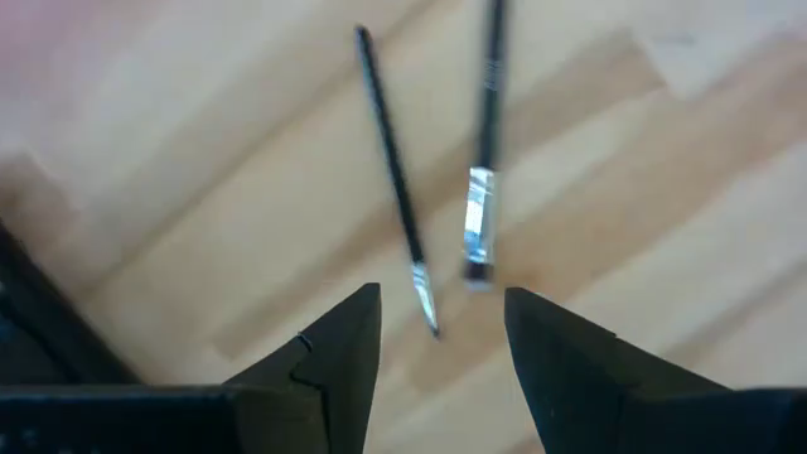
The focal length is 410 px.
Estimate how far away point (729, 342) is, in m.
0.185
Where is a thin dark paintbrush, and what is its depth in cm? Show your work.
Pixel: (362, 35)
Endpoints: (359, 26), (435, 336)
Size in pixels = √((435 − 359)² + (336 − 26)²) = 319 px
Actual size ≈ 14.2 cm
Distance from the camera = focal length × actual size ÷ size in pixels = 410 × 14.2 ÷ 319 = 18.3 cm
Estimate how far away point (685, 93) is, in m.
0.170
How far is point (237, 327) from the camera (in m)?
0.198
